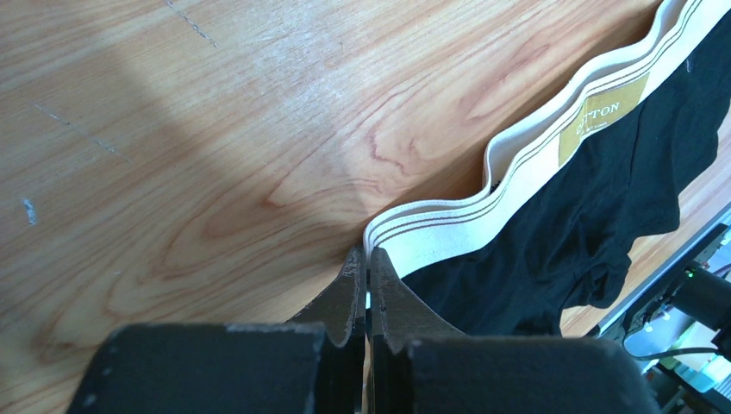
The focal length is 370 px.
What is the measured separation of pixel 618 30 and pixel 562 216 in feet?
0.320

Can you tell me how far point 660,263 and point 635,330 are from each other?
0.467 feet

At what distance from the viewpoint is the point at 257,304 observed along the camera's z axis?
0.454 feet

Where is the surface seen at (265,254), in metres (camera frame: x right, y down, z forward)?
(-0.037, 0.015, 0.129)

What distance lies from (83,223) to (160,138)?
0.097 feet

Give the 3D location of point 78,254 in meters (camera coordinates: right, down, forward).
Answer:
(-0.077, 0.012, 0.097)

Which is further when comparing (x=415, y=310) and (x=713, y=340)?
(x=713, y=340)

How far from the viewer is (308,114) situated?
0.112 meters

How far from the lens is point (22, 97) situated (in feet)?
0.252

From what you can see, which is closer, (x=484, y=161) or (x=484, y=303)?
(x=484, y=161)

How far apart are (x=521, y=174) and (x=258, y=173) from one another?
0.117 metres

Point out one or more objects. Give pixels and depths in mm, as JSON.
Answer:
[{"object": "wavy white waistband", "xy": [447, 228], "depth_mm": 164}, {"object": "black cloth", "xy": [602, 199], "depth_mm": 233}]

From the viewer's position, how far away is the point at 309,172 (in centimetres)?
12.2

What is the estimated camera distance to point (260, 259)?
0.129 meters

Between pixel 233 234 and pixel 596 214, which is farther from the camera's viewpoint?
pixel 596 214

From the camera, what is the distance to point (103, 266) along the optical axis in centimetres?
10.2

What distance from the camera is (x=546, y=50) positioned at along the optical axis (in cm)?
15.3

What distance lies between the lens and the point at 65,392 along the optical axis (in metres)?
0.115
